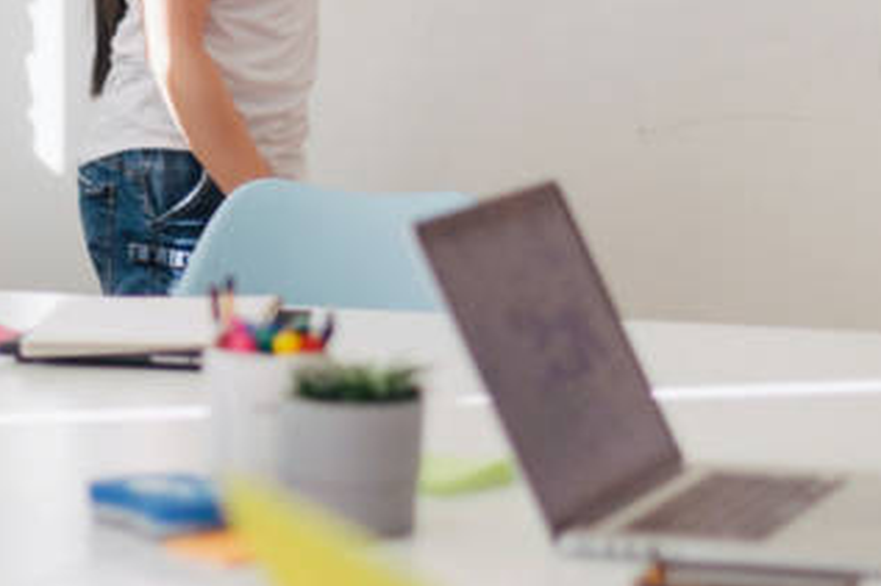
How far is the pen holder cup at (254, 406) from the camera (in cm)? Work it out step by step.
Endpoints: (249, 352), (249, 479)
True size ≈ 9.1 cm
Size in pixels = 479 − 352 = 127 px
Focal length ≈ 2490 px
Depth = focal length × true size ÷ size in pixels = 2490 × 9.1 ÷ 127 = 178.4 cm
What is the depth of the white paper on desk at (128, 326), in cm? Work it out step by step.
Endpoints: (18, 337), (214, 332)
True size ≈ 19.5 cm
Size in pixels = √((214 − 18)² + (337 − 332)²) = 196 px
Depth = focal length × true size ÷ size in pixels = 2490 × 19.5 ÷ 196 = 247.7 cm
